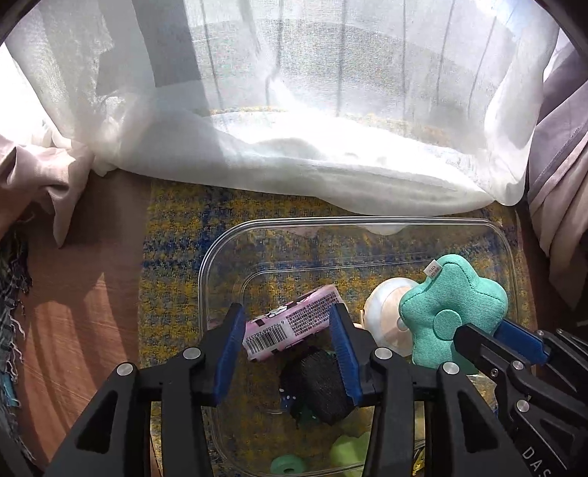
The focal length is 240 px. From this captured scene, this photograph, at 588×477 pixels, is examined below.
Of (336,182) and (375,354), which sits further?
(336,182)

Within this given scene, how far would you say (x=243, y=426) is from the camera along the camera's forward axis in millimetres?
151

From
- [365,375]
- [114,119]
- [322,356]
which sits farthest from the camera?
[114,119]

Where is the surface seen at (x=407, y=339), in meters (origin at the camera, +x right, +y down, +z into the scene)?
(0.087, 0.075, 0.151)

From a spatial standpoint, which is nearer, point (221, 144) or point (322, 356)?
point (322, 356)

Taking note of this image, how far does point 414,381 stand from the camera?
0.211 ft

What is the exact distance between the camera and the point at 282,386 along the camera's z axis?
140 millimetres

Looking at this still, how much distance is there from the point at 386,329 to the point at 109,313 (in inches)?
10.06

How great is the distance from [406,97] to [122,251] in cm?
31.7

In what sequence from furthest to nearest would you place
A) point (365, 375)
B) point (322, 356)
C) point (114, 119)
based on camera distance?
point (114, 119), point (322, 356), point (365, 375)

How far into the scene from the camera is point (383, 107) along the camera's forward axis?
0.618 feet

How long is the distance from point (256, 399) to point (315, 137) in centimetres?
24.5

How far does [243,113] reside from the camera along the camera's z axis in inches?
8.65

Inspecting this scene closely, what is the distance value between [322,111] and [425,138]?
11.3 centimetres

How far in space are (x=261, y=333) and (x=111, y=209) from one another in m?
0.22

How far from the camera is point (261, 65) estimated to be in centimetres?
17.1

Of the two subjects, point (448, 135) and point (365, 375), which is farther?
point (448, 135)

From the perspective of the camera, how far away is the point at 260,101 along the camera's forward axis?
0.679 feet

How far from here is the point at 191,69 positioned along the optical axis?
0.578 feet

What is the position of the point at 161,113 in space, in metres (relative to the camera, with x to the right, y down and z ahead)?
(-0.149, -0.145, 0.210)

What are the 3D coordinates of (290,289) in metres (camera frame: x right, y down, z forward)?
(-0.002, 0.043, 0.195)

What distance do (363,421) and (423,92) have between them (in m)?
0.31

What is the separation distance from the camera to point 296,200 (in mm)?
221
